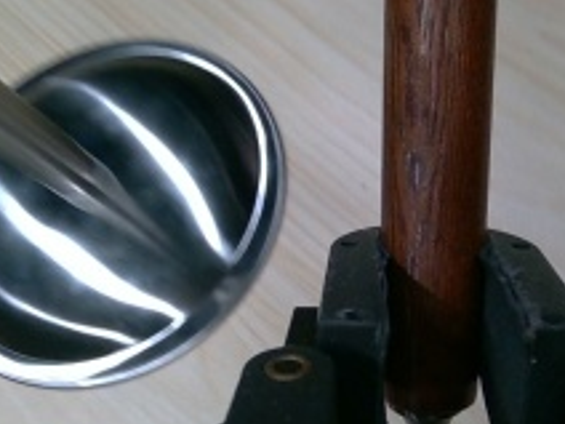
[request] Order the surface at <275, 118> and the surface at <414, 198> by distance to the camera: which is closest?
[reply] The surface at <414, 198>.
[request] How far away from the viewer does the surface at <414, 9> sit?
[reply] 81 mm.
[request] At what distance from the camera does the surface at <222, 409> appear?
[reply] 202 mm.
[request] Between the surface at <214, 289> and the surface at <369, 6>, which is at greater depth?
[reply] The surface at <369, 6>.
[request] Looking at this photo, what's the depth of the surface at <555, 140>?
[reply] 205 mm.
